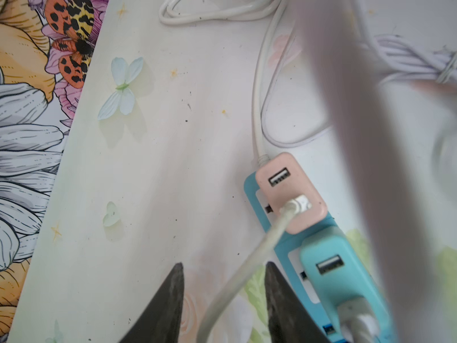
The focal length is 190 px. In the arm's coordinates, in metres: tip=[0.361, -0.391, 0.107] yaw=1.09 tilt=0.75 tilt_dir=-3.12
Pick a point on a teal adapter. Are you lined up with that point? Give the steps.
Teal adapter: pixel (328, 273)
Going straight down, the gripper lands at: (268, 240)
Offset right in the image: about 0.046 m
Offset up in the image: about 0.000 m
Image right, in the arm's axes = (cos(yaw), sin(yaw)) = (cos(1.09), sin(1.09)) = (0.462, 0.887)
Image up, in the arm's axes = (-sin(yaw), cos(yaw)) = (-0.887, 0.462)
Move = offset right * image right + offset up * image up = 0.046 * (0.462, 0.887) + 0.000 * (-0.887, 0.462) = (0.021, 0.041) m
Goal = tip + move = (0.361, -0.391) + (0.021, 0.041) = (0.382, -0.350) m
Distance to move = sqrt(0.021^2 + 0.041^2) = 0.046 m
Lined up (within 0.02 m)? 0.046 >= 0.02, so no
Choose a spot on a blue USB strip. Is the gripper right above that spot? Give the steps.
Blue USB strip: pixel (287, 253)
Going straight down, the gripper lands at: (268, 240)
Offset right in the image: about 0.021 m
Offset up in the image: about -0.003 m
Image right, in the arm's axes = (cos(yaw), sin(yaw)) = (cos(1.09), sin(1.09)) = (0.462, 0.887)
Image up, in the arm's axes = (-sin(yaw), cos(yaw)) = (-0.887, 0.462)
Move = offset right * image right + offset up * image up = 0.021 * (0.462, 0.887) + (-0.003) * (-0.887, 0.462) = (0.012, 0.017) m
Goal = tip + move = (0.361, -0.391) + (0.012, 0.017) = (0.373, -0.374) m
Distance to move = sqrt(0.012^2 + 0.017^2) = 0.021 m
Lined up (within 0.02 m)? 0.021 >= 0.02, so no
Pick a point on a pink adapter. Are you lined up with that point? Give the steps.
Pink adapter: pixel (291, 193)
Going straight down, the gripper lands at: (268, 240)
Offset right in the image: about 0.030 m
Offset up in the image: about 0.038 m
Image right, in the arm's axes = (cos(yaw), sin(yaw)) = (cos(1.09), sin(1.09)) = (0.462, 0.887)
Image up, in the arm's axes = (-sin(yaw), cos(yaw)) = (-0.887, 0.462)
Move = offset right * image right + offset up * image up = 0.030 * (0.462, 0.887) + 0.038 * (-0.887, 0.462) = (-0.020, 0.044) m
Goal = tip + move = (0.361, -0.391) + (-0.020, 0.044) = (0.341, -0.347) m
Distance to move = sqrt((-0.020)^2 + 0.044^2) = 0.048 m
Lined up (within 0.02 m)? 0.048 >= 0.02, so no
